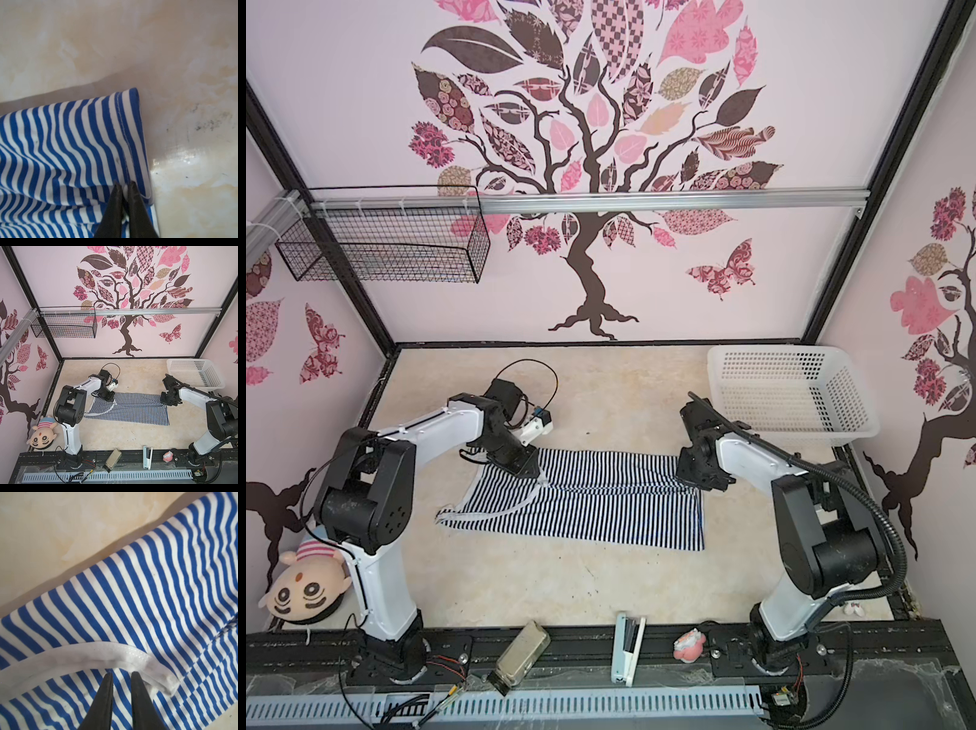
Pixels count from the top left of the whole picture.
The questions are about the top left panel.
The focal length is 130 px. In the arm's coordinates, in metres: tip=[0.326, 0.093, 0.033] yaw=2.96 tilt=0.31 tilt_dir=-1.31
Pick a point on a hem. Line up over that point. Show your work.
Hem: at (130, 127)
Spot straight below the gripper: (124, 181)
Offset right in the picture ≈ 0.005 m
Offset up in the picture ≈ 0.041 m
Picture right, in the arm's axes = (cos(yaw), sin(yaw)) = (cos(2.96), sin(2.96)) = (-0.984, 0.181)
Picture up, in the arm's axes = (-sin(yaw), cos(yaw)) = (-0.181, -0.984)
Move = offset right × picture right + offset up × picture up = 0.005 × (-0.984, 0.181) + 0.041 × (-0.181, -0.984) = (-0.012, -0.039) m
New position = tip + move = (0.326, 0.093) + (-0.012, -0.039) = (0.314, 0.054) m
Length of the move = √((-0.012)² + (-0.039)²) = 0.041 m
Lined up already (within 0.02 m)? 0.041 ≥ 0.02, so no
